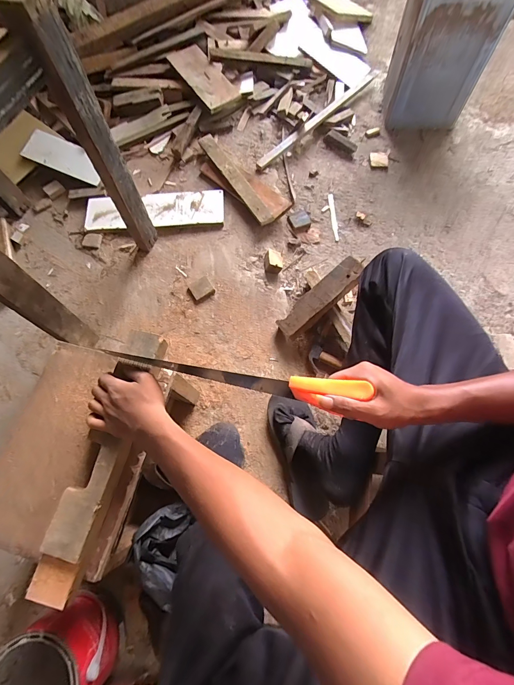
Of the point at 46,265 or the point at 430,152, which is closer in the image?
the point at 46,265

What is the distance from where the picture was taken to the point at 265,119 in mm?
1065

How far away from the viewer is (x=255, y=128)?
104.9 cm

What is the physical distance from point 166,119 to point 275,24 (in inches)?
20.27

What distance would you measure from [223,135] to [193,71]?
9.06 inches

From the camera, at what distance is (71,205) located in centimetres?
95.4

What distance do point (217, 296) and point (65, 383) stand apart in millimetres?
423

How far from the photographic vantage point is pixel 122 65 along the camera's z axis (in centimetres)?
108.8

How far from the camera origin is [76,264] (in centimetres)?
89.4

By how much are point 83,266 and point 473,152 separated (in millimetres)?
1283

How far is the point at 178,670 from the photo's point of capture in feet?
1.235

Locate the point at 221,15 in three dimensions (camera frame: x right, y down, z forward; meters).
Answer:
(-0.133, -1.211, 1.166)

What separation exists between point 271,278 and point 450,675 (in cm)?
78.0

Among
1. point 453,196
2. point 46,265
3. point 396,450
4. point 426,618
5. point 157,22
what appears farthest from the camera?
point 157,22

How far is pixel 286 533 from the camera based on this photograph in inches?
10.67

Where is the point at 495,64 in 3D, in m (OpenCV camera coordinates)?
(0.883, -1.032, 1.167)

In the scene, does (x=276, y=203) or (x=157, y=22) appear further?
(x=157, y=22)

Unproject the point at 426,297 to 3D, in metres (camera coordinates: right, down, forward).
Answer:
(0.293, -0.078, 0.544)

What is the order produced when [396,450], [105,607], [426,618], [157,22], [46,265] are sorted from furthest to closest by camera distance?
[157,22] > [46,265] > [105,607] > [396,450] > [426,618]

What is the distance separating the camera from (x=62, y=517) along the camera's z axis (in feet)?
1.439

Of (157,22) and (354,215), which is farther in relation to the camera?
(157,22)

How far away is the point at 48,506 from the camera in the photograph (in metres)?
0.481

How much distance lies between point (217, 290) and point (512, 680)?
2.587 ft
